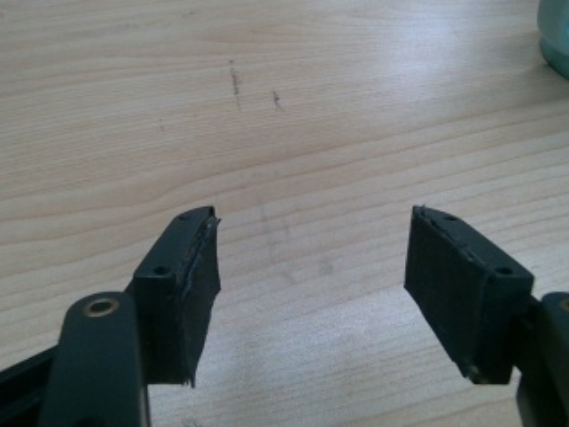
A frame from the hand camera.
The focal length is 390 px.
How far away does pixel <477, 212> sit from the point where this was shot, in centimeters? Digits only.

17.7

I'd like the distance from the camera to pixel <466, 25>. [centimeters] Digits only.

24.6

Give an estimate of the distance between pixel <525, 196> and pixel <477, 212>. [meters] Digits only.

0.026

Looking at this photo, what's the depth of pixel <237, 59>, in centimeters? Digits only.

23.1

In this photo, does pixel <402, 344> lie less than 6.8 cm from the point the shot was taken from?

No

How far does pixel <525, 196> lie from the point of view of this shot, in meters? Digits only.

0.181

